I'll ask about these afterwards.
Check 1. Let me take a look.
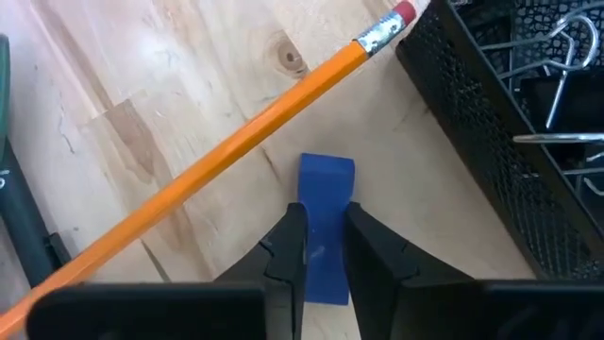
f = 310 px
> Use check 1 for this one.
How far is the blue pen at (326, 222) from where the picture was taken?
Depth: 105 mm.
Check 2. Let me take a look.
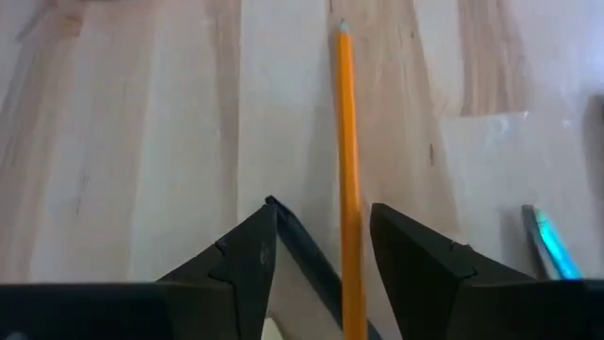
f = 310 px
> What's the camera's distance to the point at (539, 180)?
Maybe 121 mm.
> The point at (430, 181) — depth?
That's 126 mm.
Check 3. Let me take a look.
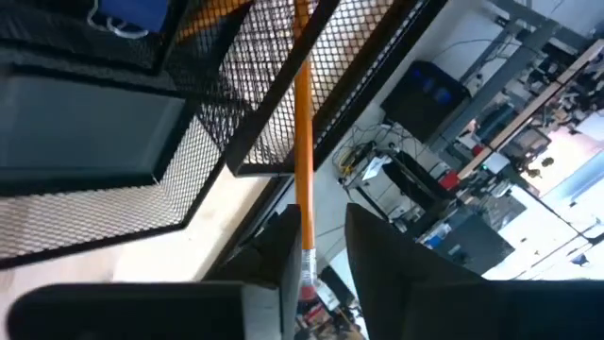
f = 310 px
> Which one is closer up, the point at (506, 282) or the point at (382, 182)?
The point at (506, 282).
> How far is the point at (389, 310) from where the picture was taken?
Its depth is about 69 mm.
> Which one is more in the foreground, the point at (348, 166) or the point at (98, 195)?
The point at (98, 195).
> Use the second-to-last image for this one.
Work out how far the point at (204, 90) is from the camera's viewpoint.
The depth is 153 mm.
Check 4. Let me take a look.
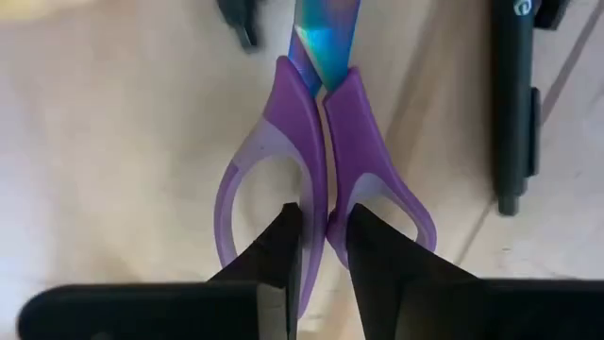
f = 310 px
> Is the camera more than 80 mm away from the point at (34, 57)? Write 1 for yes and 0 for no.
1
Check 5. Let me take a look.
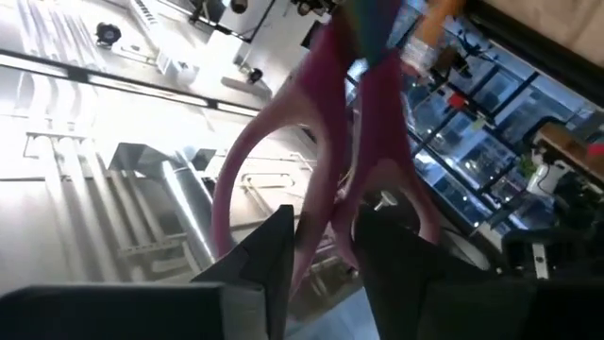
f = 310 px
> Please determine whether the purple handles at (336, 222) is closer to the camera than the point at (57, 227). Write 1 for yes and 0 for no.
1
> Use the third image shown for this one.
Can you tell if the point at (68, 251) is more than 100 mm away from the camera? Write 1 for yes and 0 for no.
1
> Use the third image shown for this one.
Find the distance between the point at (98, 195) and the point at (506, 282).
About 232 mm.
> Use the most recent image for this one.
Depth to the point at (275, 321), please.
The point at (275, 321) sits about 69 mm away.
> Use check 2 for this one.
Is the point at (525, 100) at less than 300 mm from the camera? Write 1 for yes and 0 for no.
1
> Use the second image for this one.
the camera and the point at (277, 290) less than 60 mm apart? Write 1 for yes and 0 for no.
0
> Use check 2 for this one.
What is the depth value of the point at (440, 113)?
Estimated at 134 mm.
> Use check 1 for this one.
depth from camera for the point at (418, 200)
It's roughly 119 mm from the lens.
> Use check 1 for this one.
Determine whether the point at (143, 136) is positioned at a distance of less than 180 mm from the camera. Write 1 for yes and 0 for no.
1
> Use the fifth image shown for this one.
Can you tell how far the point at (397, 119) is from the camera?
Roughly 105 mm.
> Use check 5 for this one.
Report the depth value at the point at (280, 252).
It's about 72 mm away.
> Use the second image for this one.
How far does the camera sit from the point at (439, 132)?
132 mm, roughly.
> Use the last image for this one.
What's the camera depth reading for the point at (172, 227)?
The point at (172, 227) sits about 2181 mm away.
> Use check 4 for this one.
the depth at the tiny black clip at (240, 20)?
Close to 95 mm.
